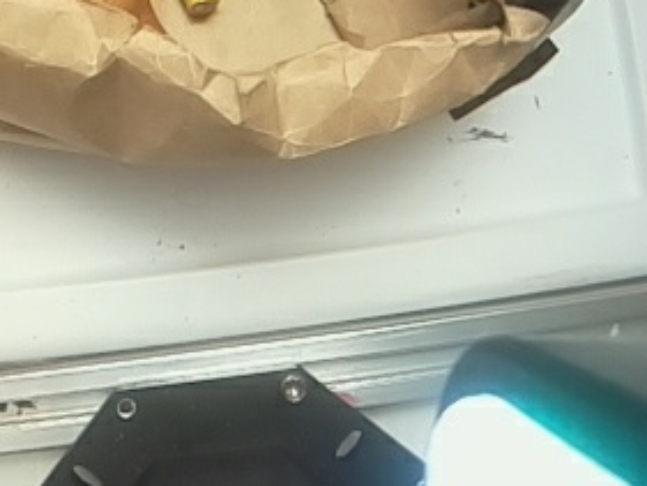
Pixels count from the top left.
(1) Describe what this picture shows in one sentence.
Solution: A crumpled brown paper bag or liner sits on a white surface, with a metal rail, a black plate with screws and a brightly lit rounded object with a teal side in front of it.
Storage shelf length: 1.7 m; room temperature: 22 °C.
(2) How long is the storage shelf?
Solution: The storage shelf is 1.7 m long.
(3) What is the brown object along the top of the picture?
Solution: It is a crumpled brown paper bag or liner.
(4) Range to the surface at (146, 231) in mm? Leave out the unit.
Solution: 281
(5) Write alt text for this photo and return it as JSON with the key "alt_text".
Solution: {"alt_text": "Crumpled brown paper on a white surface, seen past a metal rail and a black plate with screws"}
